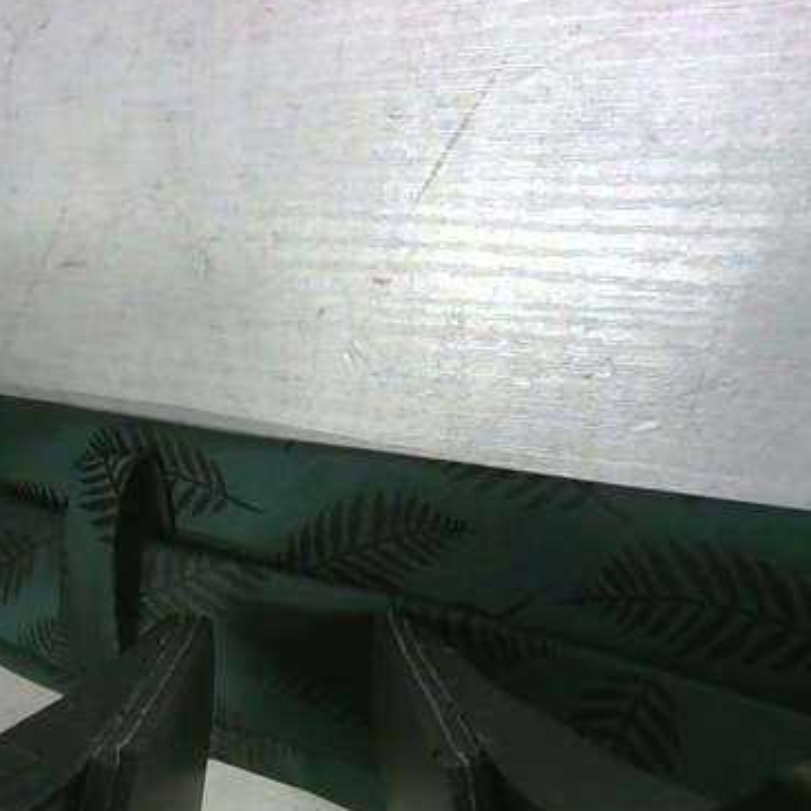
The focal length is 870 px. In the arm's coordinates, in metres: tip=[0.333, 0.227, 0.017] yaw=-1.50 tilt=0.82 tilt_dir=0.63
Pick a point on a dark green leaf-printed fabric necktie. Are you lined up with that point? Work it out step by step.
Dark green leaf-printed fabric necktie: at (723, 644)
Spot straight below the gripper: (297, 612)
Gap right in the image ~ 0.069 m
Gap up in the image ~ 0.005 m (as if seen from straight overhead; perspective puts the point's pixel below the landing spot)
Image right, in the arm's axes = (cos(yaw), sin(yaw)) = (cos(-1.50), sin(-1.50)) = (0.071, -0.997)
Image up, in the arm's axes = (-sin(yaw), cos(yaw)) = (0.997, 0.071)
Move = gap right * image right + gap up * image up = 0.069 * (0.071, -0.997) + 0.005 * (0.997, 0.071) = (0.010, -0.068) m
Goal = tip + move = (0.333, 0.227) + (0.010, -0.068) = (0.343, 0.159) m
Distance to move = sqrt(0.010**2 + (-0.068)**2) = 0.069 m
Lined up (within 0.02 m)? 0.069 >= 0.02, so no
